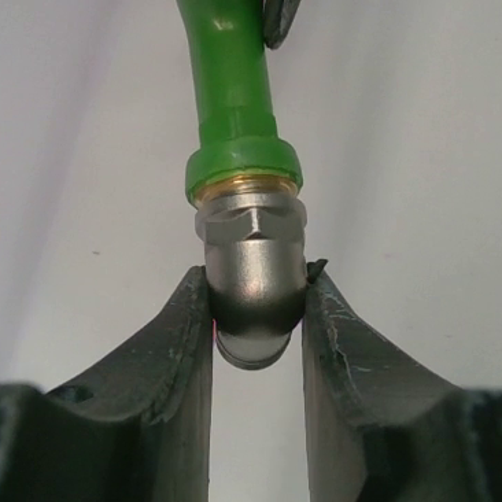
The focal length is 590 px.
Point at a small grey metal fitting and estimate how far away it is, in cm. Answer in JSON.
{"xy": [250, 222], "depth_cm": 13.0}
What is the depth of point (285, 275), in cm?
12.8
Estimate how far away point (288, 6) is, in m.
0.145
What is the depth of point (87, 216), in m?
0.636
